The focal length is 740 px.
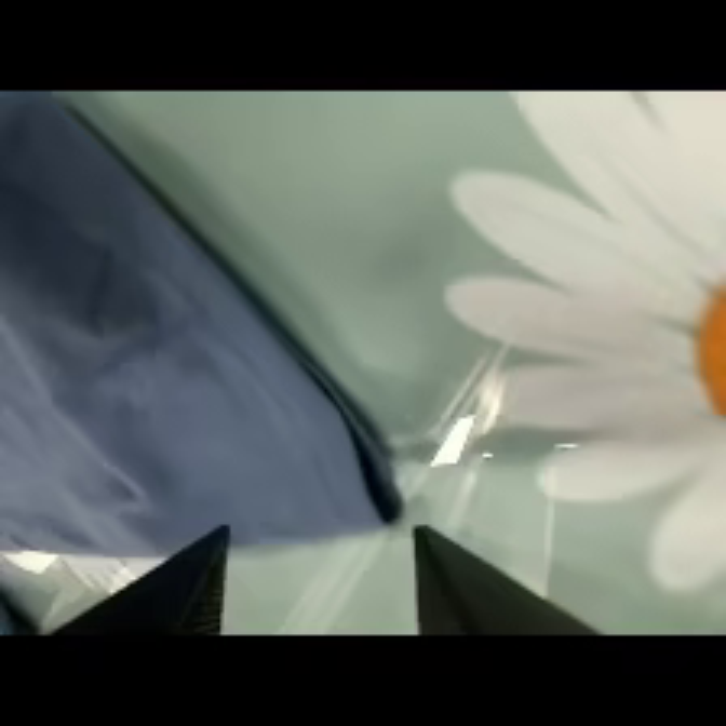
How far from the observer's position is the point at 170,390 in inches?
9.20

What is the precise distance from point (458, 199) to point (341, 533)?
0.129m

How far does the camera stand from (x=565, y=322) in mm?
139

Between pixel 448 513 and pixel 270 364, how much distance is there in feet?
0.205

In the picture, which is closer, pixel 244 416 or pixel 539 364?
pixel 539 364

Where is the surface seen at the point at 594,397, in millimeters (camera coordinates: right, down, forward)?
(55, -1, 147)

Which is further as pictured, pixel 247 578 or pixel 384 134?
pixel 247 578

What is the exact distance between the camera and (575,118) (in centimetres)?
11.7

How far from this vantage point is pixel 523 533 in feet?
0.620

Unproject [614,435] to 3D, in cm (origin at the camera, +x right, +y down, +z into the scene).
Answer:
(6.1, 0.7, 15.1)

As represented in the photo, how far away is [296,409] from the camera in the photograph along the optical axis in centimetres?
20.4

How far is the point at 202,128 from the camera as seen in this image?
0.157 metres

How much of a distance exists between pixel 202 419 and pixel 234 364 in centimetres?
3.5

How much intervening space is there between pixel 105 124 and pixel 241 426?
92 mm

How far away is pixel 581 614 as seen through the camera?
0.199m

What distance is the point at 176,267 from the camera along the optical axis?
0.193 meters

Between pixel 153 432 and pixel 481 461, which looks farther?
pixel 153 432

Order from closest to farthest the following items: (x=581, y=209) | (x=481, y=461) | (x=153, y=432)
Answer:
(x=581, y=209)
(x=481, y=461)
(x=153, y=432)

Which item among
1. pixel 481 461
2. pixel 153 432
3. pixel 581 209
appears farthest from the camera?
pixel 153 432

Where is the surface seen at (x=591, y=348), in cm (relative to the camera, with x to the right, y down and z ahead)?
(5.2, -1.0, 14.0)

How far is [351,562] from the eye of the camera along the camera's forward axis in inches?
9.64

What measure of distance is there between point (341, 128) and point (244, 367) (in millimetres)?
82

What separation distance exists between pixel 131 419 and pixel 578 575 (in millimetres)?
155
